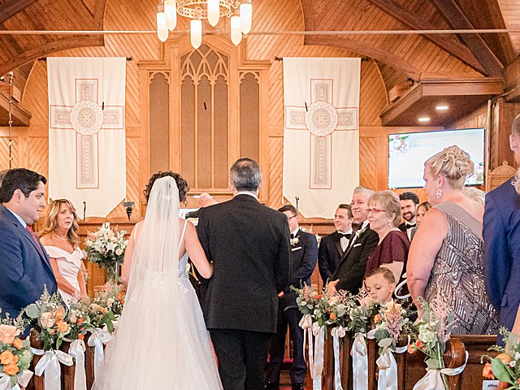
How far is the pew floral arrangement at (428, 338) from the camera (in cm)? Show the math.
Endpoints: (438, 299), (427, 369)
Real size ≈ 27.7 cm
Size in pixels = √((438 - 427)² + (369 - 299)²) = 71 px
Focal length ≈ 890 px
Depth = focal length × real size / size in pixels = 890 × 27.7 / 71 = 347.2 cm
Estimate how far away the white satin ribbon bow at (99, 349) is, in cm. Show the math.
Endpoints: (109, 331), (94, 381)
Real size ≈ 34.4 cm
Size in pixels = √((109 - 94)² + (381 - 331)²) = 52 px
Depth = focal length × real size / size in pixels = 890 × 34.4 / 52 = 588.8 cm
